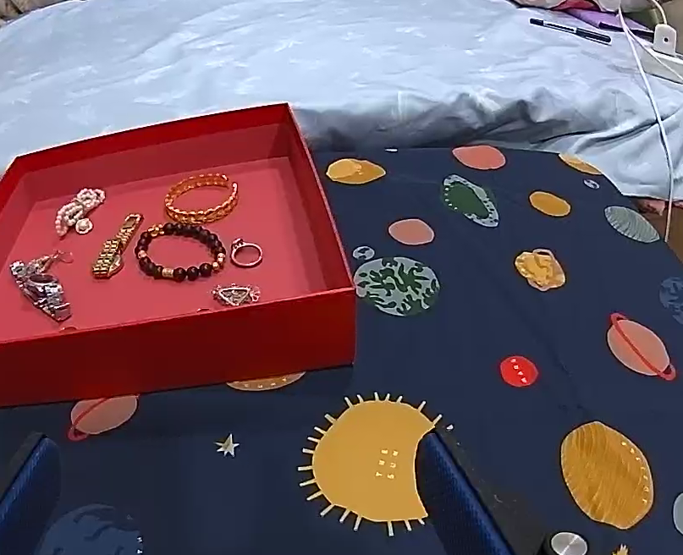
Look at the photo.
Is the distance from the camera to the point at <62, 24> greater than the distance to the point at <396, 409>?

yes

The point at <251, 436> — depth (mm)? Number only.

229

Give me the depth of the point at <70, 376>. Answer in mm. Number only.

229

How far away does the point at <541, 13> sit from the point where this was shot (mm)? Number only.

803

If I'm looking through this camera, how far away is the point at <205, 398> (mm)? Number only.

245

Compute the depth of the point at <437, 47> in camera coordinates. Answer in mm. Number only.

587

